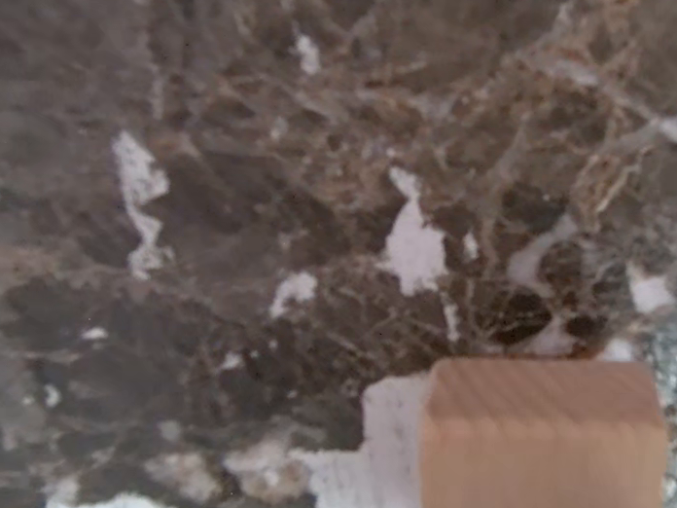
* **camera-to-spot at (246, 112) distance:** 9.1 cm
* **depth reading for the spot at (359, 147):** 8.8 cm
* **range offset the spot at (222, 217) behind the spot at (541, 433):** 2.4 cm
